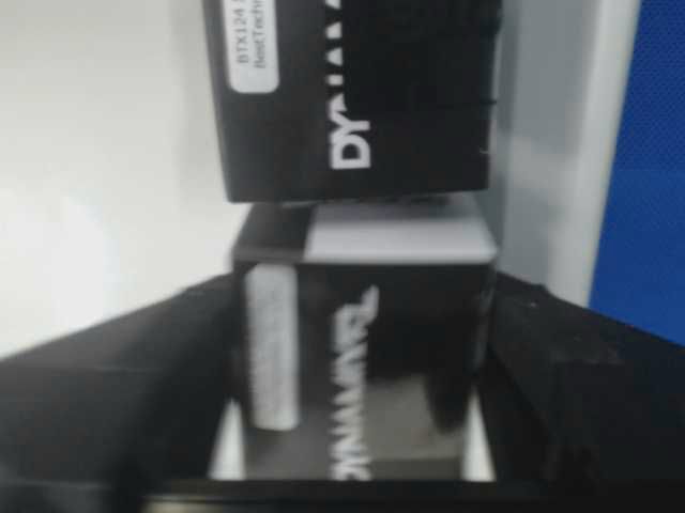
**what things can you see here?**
two black boxes, gripper fingers, white surface, blue material

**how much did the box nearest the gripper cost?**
i can't tell what it cost from the photo.

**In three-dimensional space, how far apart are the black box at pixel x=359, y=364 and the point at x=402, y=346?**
~9mm.

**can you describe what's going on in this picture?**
a dark gripper is positioned around a black box with white lettering and a pale label. another similar black box is right beyond it, on a white surface. there's a pale raised edge and some blue material off to the right, and the closer box looks blurry.

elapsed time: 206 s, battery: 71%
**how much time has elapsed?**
206 seconds have elapsed.

